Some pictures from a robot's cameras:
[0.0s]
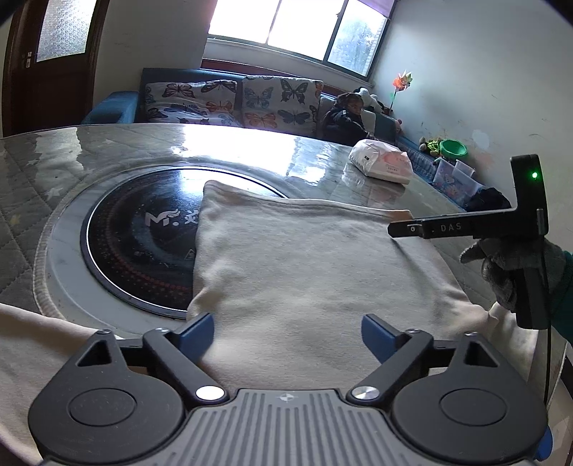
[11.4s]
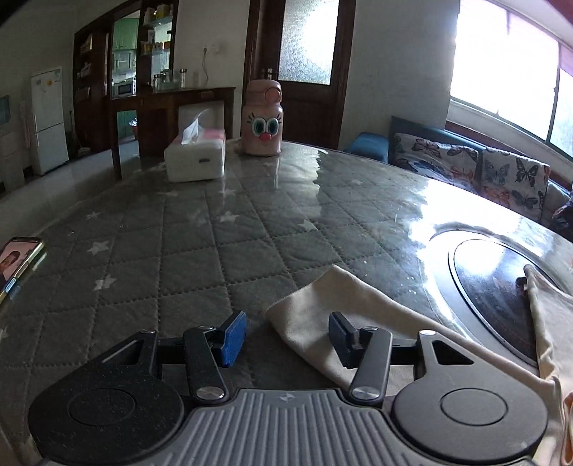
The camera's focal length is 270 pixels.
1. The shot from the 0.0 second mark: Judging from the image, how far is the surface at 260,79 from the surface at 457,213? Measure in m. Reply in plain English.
I get 1.561 m.
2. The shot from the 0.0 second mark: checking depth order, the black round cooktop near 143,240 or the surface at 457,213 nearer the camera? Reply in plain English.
Going with the black round cooktop near 143,240.
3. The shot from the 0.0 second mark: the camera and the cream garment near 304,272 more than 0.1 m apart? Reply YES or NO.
YES
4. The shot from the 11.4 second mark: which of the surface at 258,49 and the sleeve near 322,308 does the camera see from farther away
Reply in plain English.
the surface at 258,49
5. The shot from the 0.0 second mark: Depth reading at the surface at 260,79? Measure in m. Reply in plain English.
1.507 m, roughly.
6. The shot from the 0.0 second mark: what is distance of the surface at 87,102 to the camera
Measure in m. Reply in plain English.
Estimated at 1.195 m.
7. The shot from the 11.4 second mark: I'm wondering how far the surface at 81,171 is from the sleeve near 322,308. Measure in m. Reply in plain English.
3.349 m or so.
